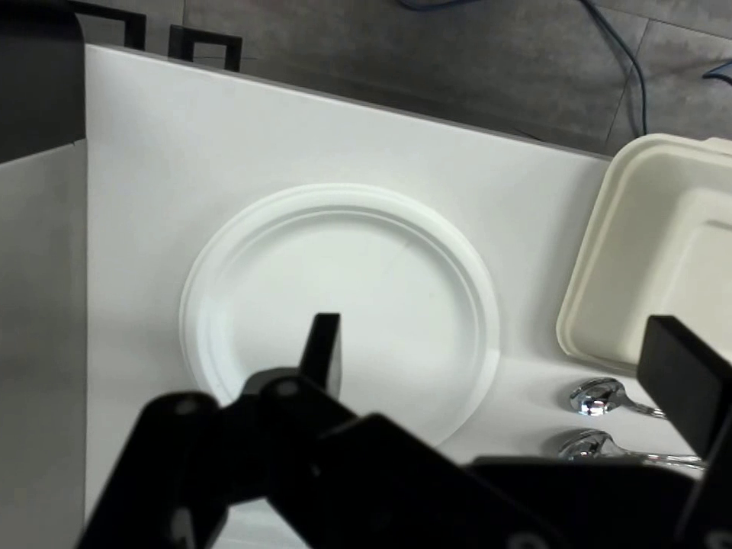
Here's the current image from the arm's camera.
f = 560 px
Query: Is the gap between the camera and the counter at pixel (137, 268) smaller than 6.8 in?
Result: no
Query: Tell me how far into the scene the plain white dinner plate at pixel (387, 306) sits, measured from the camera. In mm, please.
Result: 394 mm
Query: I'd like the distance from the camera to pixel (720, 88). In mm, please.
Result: 1058 mm
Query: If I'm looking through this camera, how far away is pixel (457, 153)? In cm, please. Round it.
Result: 36 cm
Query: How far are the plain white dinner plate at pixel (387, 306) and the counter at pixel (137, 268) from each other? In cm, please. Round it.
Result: 17 cm
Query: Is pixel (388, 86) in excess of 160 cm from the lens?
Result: no
